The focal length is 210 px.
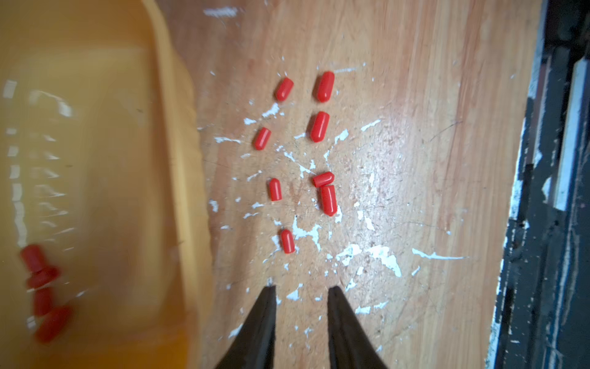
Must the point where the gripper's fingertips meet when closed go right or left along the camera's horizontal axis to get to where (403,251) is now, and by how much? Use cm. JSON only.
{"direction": "right", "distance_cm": 9.4}

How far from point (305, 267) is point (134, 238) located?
0.139 m

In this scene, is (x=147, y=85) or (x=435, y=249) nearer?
(x=147, y=85)

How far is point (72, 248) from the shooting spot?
6.28 inches

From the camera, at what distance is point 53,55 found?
0.514 feet

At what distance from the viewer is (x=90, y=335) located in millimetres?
161

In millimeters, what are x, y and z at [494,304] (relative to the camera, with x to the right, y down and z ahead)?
(182, 109, 190)

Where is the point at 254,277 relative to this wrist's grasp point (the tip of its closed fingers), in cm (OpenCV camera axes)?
(-3.6, 2.6, 7.7)

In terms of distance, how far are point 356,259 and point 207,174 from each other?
14.3cm

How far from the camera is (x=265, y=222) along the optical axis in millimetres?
173

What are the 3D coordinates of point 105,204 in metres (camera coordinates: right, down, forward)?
(-0.151, 0.019, 0.161)

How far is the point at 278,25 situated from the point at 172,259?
0.201 metres

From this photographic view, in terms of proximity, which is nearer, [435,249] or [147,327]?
[147,327]

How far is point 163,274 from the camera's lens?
6.49 inches

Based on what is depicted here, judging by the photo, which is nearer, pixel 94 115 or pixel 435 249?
pixel 94 115

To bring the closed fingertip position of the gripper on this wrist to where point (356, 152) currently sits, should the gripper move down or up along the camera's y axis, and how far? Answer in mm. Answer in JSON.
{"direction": "up", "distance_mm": 72}

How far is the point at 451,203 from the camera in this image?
0.187 metres

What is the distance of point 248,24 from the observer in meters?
0.173

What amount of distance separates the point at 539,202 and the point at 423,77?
6.24 inches

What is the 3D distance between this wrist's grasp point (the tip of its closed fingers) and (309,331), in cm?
10.7

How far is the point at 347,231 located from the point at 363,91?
115 mm

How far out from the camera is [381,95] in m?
0.182

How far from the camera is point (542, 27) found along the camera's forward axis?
19.6 cm

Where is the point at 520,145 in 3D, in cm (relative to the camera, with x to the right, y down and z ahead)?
(21.0, -3.0, 19.4)
